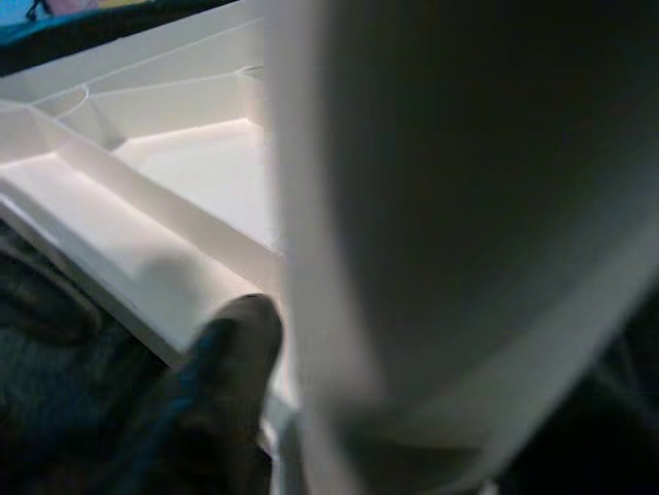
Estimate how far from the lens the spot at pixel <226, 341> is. 73 mm.
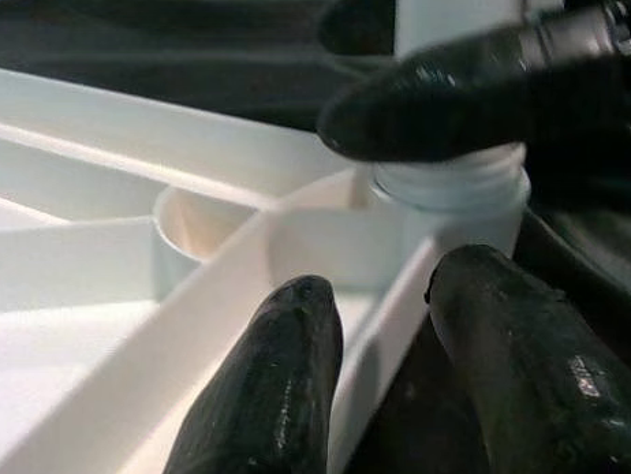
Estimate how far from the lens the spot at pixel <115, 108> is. 218 mm.
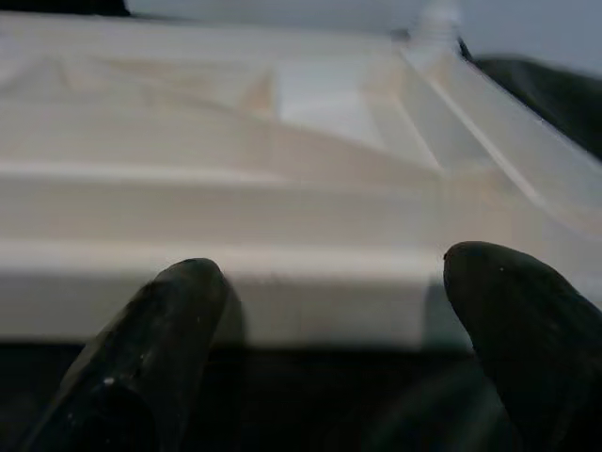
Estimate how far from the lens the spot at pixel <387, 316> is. 111 mm.
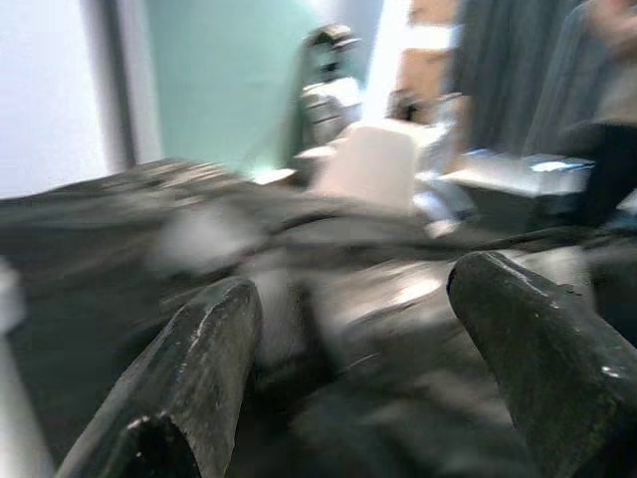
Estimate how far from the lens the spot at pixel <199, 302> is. 80 mm.
